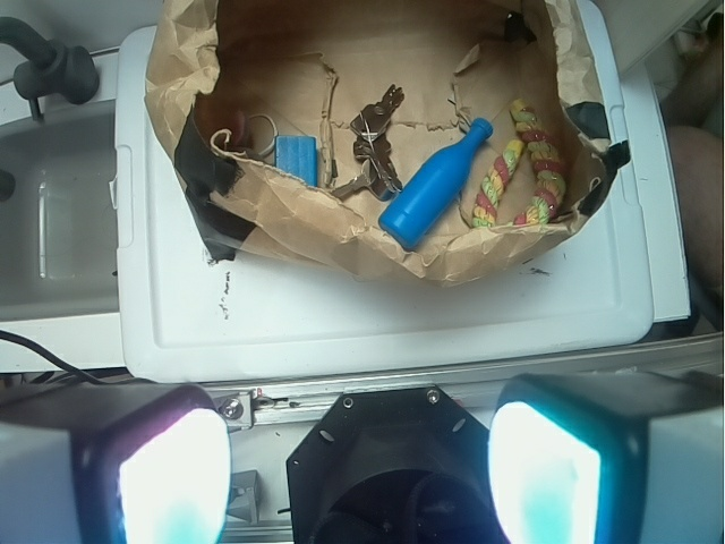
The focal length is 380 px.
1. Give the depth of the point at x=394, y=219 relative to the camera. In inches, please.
approximately 10.2 in
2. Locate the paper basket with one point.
x=341, y=232
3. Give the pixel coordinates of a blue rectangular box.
x=297, y=154
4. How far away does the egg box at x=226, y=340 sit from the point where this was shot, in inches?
I don't see any egg box in this image.
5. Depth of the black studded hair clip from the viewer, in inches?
The camera can't see the black studded hair clip from here.
